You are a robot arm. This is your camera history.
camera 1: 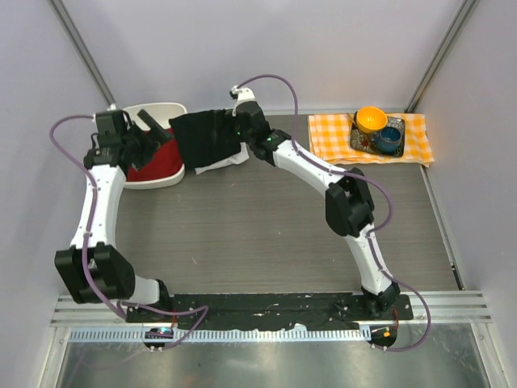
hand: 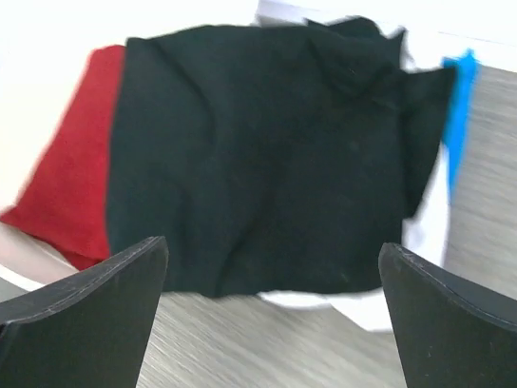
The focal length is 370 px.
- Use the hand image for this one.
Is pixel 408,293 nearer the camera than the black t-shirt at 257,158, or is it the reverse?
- Pixel 408,293
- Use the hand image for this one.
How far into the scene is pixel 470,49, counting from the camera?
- 32.9 cm
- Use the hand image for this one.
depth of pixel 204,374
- 32.0 cm
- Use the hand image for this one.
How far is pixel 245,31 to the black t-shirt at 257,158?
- 9.2 cm
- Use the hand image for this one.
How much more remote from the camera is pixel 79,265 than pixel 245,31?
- 10.8 cm
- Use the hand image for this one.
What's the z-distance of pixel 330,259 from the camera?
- 23.9 cm
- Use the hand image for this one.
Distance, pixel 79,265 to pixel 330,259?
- 26.3 cm
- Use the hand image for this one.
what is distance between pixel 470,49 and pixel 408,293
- 30.6 cm
